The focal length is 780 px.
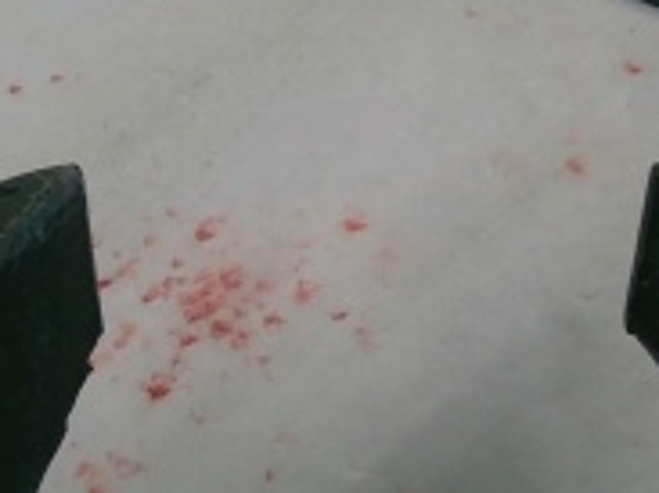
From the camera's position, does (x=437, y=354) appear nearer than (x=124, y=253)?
Yes

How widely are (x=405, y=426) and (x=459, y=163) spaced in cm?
5.8

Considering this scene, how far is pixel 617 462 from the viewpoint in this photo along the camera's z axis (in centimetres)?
12.1

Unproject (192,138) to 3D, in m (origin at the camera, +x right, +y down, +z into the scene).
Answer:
(-0.032, -0.025, 0.184)

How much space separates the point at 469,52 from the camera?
18.0 centimetres

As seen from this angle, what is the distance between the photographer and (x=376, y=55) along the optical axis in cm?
18.6

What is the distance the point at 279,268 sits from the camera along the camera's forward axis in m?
0.157

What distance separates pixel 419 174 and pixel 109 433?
80 millimetres

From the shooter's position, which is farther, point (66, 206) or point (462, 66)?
point (462, 66)

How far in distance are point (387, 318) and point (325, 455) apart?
0.092ft

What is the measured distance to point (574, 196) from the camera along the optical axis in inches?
5.96

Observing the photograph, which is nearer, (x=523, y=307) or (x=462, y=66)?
(x=523, y=307)

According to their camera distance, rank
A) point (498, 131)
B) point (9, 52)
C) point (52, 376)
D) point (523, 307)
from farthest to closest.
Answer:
point (9, 52) → point (498, 131) → point (523, 307) → point (52, 376)

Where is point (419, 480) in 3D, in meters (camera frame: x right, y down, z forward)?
(0.015, 0.038, 0.127)

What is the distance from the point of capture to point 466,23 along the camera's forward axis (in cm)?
18.6

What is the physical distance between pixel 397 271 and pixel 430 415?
30mm

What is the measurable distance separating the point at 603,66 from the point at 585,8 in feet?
0.062

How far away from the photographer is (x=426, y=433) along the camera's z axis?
131 mm

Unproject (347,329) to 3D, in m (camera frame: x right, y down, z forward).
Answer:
(0.003, 0.016, 0.146)

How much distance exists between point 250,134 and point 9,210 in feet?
0.310

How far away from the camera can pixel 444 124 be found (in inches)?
6.67

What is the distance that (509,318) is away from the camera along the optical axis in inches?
5.50

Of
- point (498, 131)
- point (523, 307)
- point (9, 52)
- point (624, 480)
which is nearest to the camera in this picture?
point (624, 480)
